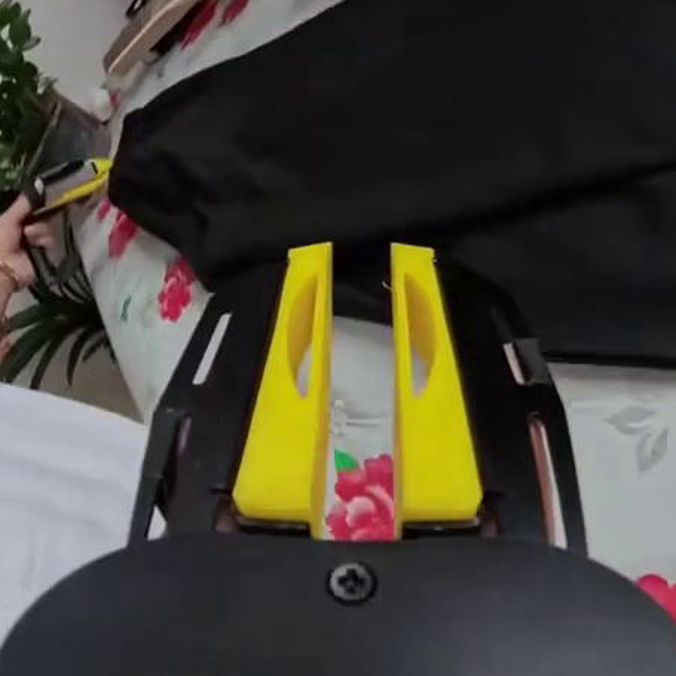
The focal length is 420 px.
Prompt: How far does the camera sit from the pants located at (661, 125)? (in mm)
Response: roughly 150 millimeters

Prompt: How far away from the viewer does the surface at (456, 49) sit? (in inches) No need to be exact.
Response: roughly 9 inches

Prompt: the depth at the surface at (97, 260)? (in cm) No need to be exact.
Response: roughly 66 centimeters

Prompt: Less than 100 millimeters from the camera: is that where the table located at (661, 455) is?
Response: nope

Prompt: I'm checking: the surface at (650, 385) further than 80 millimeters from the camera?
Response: yep

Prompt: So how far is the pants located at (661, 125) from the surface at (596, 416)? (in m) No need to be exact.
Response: roughly 0.14 meters

